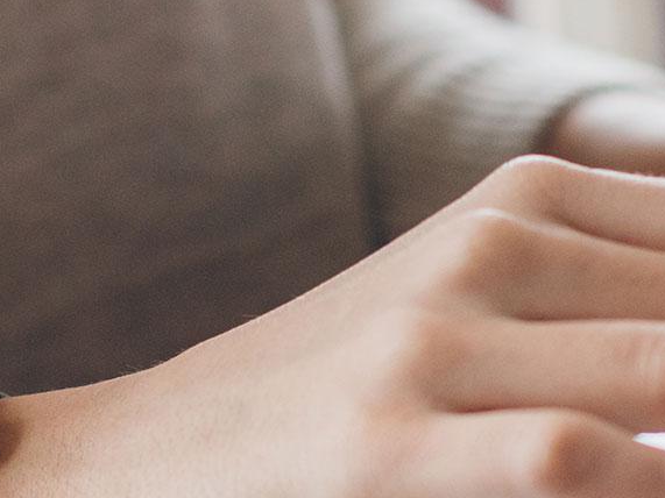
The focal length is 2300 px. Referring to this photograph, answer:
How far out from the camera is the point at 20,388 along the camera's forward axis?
76cm

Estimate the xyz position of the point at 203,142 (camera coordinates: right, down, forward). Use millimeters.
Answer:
(-47, -39, 840)

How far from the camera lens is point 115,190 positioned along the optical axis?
820mm

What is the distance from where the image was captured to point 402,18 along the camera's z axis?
3.06 ft

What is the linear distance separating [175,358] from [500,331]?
0.29 feet

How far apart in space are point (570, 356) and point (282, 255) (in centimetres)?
45

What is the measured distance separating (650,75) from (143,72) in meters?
0.20

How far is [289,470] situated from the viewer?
0.42m

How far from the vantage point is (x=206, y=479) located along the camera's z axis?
1.43ft

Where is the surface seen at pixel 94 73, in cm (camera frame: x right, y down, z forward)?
(-8, -6, 81)

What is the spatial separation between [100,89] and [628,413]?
0.43 meters

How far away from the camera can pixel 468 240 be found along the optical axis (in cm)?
45

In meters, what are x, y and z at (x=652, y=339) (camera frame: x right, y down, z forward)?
(0.06, 0.02, 0.42)

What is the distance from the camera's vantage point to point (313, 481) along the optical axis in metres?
0.42

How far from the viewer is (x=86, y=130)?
0.81 m

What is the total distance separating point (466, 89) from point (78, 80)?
149mm

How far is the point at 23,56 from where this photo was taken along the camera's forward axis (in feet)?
2.59

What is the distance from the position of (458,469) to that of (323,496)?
0.03 m
